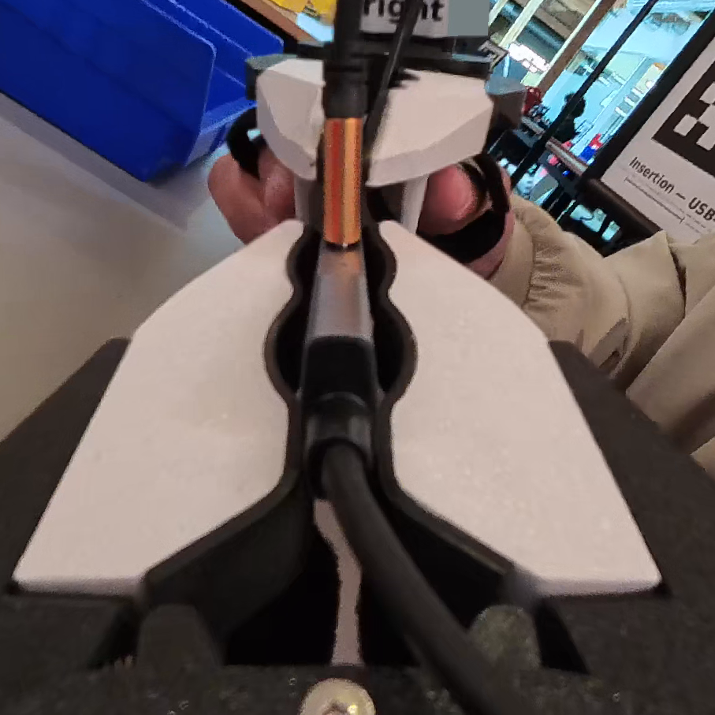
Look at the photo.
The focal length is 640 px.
### I want the one farther from the camera, the spot at <431, 680> or the spot at <359, 137>. Reply in plain English.
the spot at <359, 137>

### Tell me the distance from the camera to the spot at <389, 486>. Reply in plain English.
0.075 m, roughly.

### Distance from camera: which is greater, the spot at <632, 155> or the spot at <264, 548>? Reply in plain English.
Probably the spot at <632, 155>.

### depth of the spot at <611, 154>
Reply in plain English.
0.715 m, roughly.

### How distant is the spot at <264, 548> from the spot at <359, 137>? Reply in plain English.
Approximately 0.071 m.

